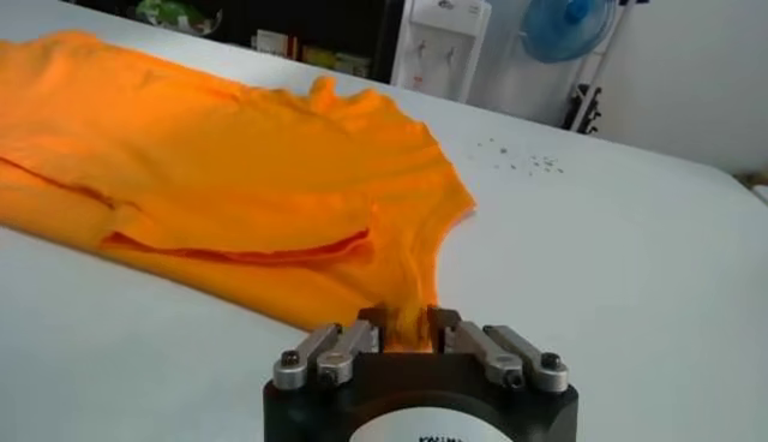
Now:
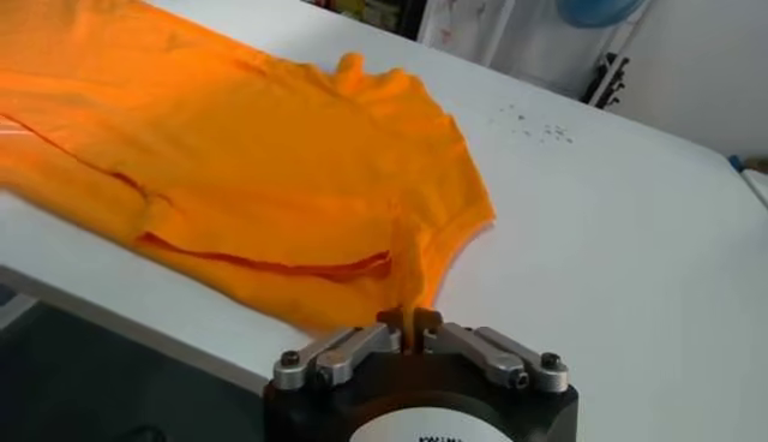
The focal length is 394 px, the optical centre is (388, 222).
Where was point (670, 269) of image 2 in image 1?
[712, 316]
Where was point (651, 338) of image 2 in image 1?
[719, 423]
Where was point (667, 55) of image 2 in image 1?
[637, 82]
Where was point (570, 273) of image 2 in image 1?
[592, 337]
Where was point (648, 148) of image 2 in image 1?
[647, 171]
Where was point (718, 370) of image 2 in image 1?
out of view
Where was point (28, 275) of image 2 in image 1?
out of view
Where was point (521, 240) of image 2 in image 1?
[523, 299]
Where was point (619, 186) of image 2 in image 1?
[626, 217]
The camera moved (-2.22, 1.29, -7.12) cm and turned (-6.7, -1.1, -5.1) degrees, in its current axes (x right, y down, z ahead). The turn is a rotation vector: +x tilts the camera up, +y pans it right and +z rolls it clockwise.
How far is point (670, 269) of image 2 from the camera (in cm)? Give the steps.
Match in image 1: (712, 316)
Lens distortion: small
Corrected for the turn = (712, 316) rotated by (6.7, 1.1, 5.1) degrees = (709, 298)
Shift in x = 709 − 670 = 39 px
Pixels from centre = 709 − 388 = 321 px
Depth = (focal length × move right − pixels from centre × move ahead) / shift = (394 × (-2.22) − 321 × (-7.12)) / 39 = (-874.68 − (-2285.52)) / 39 = 1410.84 / 39 = 36.2 cm
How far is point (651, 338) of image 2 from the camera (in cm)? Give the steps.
Match in image 1: (719, 423)
Lens distortion: small
Corrected for the turn = (719, 423) rotated by (6.7, 1.1, 5.1) degrees = (697, 398)
Shift in y = 398 − 338 = 60 px
Pixels from centre = 398 − 222 = 176 px
Depth = (focal length × move down − pixels from centre × move ahead) / shift = (394 × 1.29 − 176 × (-7.12)) / 60 = (508.26 − (-1253.12)) / 60 = 1761.38 / 60 = 29.4 cm
